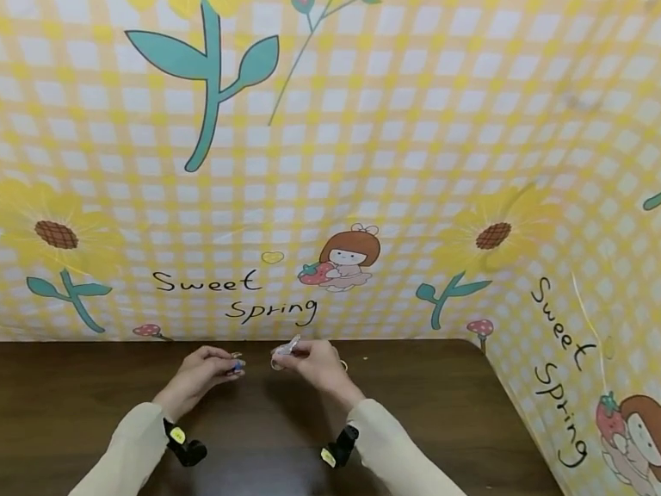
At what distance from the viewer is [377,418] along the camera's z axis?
495mm

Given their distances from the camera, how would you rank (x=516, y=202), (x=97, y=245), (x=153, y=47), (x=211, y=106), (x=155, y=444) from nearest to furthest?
(x=153, y=47), (x=211, y=106), (x=155, y=444), (x=97, y=245), (x=516, y=202)

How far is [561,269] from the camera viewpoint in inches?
26.26

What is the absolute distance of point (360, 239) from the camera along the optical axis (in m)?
0.62

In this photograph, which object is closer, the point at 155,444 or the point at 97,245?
the point at 155,444

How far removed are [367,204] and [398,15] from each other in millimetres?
242

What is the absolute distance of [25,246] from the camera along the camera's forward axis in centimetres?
54.4

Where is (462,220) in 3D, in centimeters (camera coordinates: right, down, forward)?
(18.5, -4.3, 62.6)

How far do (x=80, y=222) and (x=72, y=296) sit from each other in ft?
0.68

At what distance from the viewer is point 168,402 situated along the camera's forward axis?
1.672 ft

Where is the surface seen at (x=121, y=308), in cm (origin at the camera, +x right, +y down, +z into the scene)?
(-34.3, 11.1, 65.0)

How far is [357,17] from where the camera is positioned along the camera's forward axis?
15.49 inches

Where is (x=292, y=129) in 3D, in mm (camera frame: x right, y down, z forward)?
(-41, -141, 456)

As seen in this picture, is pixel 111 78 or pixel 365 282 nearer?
pixel 111 78

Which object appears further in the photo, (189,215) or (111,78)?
(189,215)

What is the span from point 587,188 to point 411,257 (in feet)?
0.81

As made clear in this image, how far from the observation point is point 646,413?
0.48 metres

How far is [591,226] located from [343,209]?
342mm

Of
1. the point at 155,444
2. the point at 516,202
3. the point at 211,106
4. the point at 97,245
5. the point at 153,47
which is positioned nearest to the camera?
the point at 153,47

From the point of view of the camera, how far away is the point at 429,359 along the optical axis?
0.85 meters

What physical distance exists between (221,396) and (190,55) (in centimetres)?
56.9

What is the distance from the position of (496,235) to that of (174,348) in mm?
622

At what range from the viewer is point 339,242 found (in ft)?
2.03
